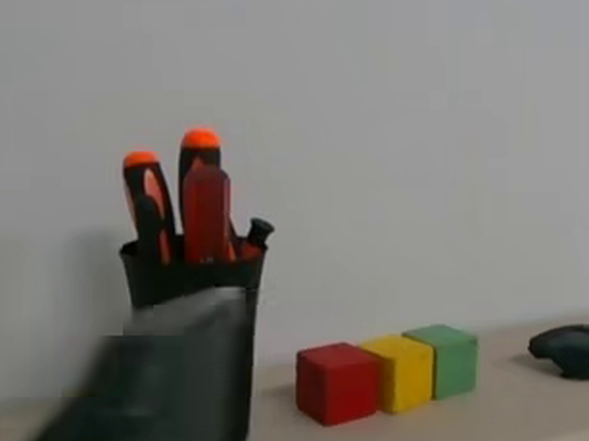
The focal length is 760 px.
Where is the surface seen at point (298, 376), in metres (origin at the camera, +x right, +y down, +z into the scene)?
(0.003, 0.106, 0.511)

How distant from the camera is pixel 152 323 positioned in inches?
3.52

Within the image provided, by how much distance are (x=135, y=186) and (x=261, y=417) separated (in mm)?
176

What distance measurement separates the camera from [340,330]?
0.616 meters

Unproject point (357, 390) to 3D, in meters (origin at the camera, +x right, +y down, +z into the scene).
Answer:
(0.042, 0.112, 0.496)

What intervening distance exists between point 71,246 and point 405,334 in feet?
0.777

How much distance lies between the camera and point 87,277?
517mm

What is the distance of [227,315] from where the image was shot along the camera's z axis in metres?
0.103

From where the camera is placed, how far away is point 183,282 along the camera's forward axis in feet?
1.378

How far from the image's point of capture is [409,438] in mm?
465

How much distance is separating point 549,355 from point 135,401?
1.787 ft

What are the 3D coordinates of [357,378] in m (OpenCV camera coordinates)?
(0.042, 0.104, 0.495)

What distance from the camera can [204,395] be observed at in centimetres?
9.1

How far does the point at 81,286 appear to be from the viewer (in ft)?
1.693

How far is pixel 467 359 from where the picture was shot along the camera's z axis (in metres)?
0.535
